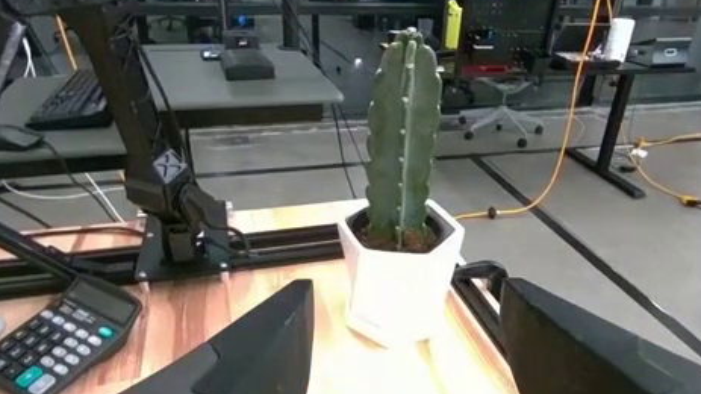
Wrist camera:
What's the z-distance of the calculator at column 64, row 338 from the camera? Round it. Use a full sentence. Looking through the camera, the calculator at column 64, row 338 is about 0.5 m away.
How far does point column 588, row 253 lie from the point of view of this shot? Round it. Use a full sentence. Along the camera's viewing axis, point column 588, row 253 is 2.3 m out.
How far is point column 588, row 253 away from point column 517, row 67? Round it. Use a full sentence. The segment joining point column 588, row 253 and point column 517, row 67 has a length of 1.0 m.
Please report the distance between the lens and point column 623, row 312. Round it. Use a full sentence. From where the picture was taken, point column 623, row 312 is about 1.9 m away.
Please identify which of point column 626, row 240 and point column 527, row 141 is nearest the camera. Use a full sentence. In this photo, of point column 626, row 240 and point column 527, row 141, the one closer to the camera is point column 626, row 240.
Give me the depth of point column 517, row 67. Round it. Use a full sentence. The z-distance from the camera to point column 517, row 67 is 2.4 m.
